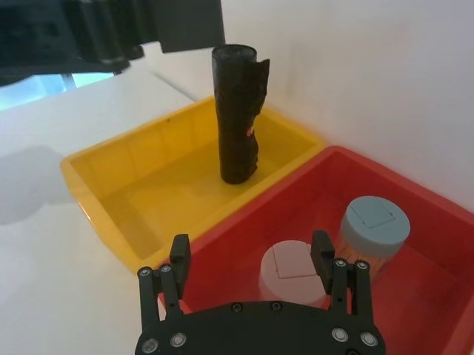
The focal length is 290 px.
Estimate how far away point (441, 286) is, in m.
0.27
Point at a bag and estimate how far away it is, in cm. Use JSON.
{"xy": [237, 111], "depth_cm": 29.7}
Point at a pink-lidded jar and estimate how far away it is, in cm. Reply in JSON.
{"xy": [290, 267], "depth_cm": 20.4}
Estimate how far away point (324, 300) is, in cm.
19.4
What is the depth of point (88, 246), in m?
0.31
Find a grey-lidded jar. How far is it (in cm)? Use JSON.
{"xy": [375, 222], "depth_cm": 23.0}
